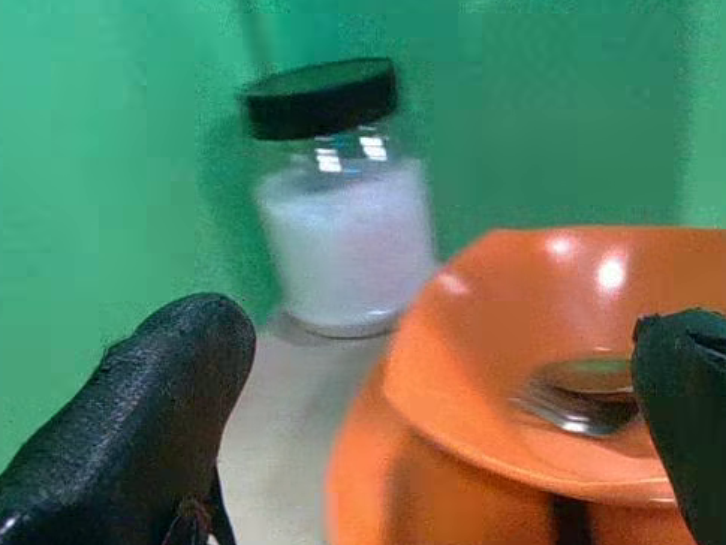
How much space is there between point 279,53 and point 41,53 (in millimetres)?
177

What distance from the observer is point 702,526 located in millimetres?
77

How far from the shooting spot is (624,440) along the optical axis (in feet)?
0.845

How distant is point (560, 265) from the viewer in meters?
0.323

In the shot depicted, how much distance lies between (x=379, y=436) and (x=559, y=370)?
0.093 m

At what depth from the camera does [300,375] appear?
36.2 centimetres

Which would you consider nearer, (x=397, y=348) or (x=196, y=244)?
(x=397, y=348)

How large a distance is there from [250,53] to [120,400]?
388mm

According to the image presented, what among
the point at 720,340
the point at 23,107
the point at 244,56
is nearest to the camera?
the point at 720,340

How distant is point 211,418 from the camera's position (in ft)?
0.277

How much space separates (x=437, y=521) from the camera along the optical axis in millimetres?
243

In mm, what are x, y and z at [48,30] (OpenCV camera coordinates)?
(-140, -108, 279)

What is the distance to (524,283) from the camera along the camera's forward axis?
0.321 m

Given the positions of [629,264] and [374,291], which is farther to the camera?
[374,291]

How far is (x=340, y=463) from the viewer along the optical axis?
27.4 cm

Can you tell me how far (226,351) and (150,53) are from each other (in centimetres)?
29.4

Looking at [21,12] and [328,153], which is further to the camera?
[328,153]

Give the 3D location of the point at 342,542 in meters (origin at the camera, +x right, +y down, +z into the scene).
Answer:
(-0.008, 0.105, 0.237)

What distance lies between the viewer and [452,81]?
15.88 inches

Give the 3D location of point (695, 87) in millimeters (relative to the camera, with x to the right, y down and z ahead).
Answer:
(208, -116, 373)

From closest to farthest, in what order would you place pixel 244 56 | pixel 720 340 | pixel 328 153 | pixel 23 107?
pixel 720 340
pixel 23 107
pixel 328 153
pixel 244 56

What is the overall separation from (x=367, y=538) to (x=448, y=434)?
0.198 ft
